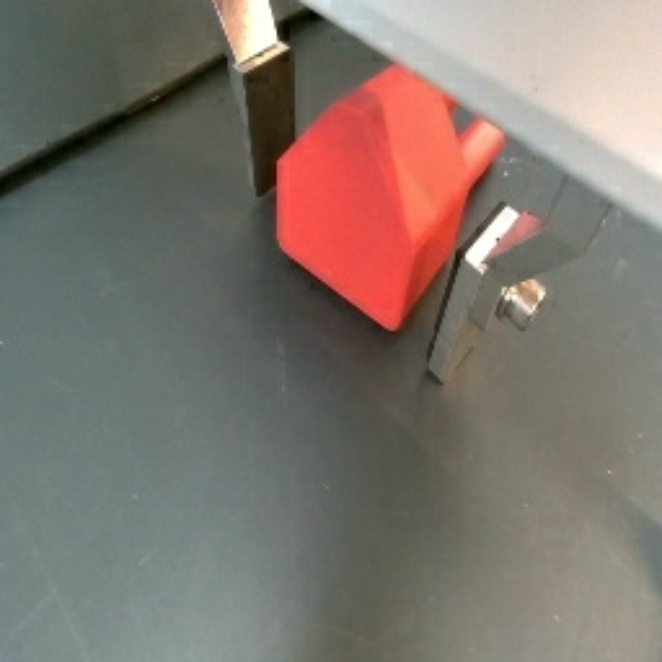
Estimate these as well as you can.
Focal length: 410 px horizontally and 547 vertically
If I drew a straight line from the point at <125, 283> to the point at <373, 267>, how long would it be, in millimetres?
91 millimetres.
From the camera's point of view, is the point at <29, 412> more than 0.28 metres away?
No.
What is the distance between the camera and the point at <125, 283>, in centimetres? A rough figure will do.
15 centimetres.
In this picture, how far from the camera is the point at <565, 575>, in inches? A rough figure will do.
4 inches.
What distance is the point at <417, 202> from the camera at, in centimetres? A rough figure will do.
12 centimetres.
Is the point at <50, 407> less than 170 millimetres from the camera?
Yes.
